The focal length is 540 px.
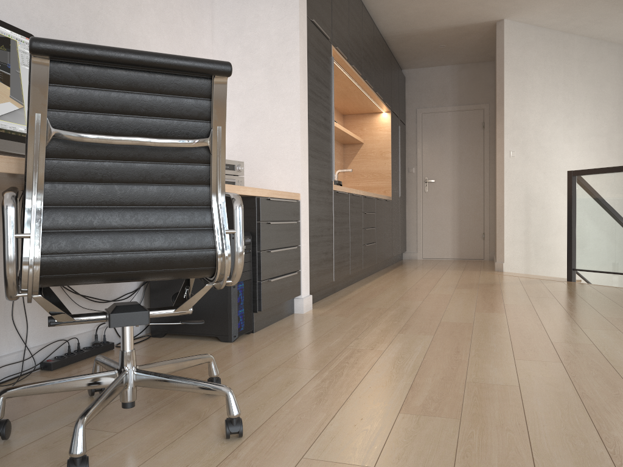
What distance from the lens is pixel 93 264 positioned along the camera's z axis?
4.42ft

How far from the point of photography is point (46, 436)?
4.85 ft

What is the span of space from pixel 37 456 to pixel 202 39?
107 inches

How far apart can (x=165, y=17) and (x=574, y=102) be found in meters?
5.07

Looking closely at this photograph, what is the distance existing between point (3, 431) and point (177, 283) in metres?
1.27

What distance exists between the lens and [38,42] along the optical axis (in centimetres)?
116

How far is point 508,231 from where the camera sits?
19.1 ft

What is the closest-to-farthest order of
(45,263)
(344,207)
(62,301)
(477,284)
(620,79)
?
(45,263), (62,301), (344,207), (477,284), (620,79)

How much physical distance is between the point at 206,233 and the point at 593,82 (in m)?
6.39

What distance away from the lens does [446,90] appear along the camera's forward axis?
7.49 meters

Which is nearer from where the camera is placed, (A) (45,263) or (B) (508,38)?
(A) (45,263)

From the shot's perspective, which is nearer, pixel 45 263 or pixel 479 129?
pixel 45 263

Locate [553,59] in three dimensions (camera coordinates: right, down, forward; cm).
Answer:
(274, -196, 610)

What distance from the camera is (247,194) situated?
8.58 ft

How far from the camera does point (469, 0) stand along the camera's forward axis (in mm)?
5254

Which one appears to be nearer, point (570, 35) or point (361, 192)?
point (361, 192)

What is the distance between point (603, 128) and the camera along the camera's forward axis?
6513 millimetres

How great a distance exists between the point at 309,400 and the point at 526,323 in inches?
67.1

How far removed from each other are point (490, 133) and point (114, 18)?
5820 millimetres

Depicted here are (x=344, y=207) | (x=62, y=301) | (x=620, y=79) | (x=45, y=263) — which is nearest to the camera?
(x=45, y=263)

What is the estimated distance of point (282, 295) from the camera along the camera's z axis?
10.1 ft

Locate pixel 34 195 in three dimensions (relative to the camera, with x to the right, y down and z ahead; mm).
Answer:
(-653, -90, 1270)

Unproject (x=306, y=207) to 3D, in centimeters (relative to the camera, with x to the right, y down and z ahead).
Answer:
(-3, -17, 346)
